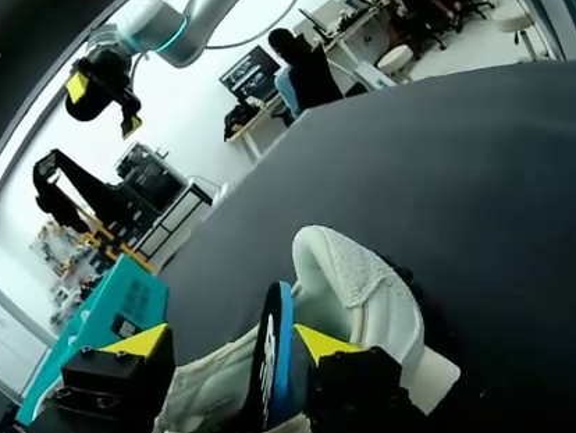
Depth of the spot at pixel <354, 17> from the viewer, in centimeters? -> 262.9 cm
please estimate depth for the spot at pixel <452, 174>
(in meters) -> 0.255 m
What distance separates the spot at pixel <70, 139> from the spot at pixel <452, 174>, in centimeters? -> 335.2 cm
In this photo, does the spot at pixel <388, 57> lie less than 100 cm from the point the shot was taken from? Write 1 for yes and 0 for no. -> 0
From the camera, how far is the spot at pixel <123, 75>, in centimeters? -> 38.5 cm
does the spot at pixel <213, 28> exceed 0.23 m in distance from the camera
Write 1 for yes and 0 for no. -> 1
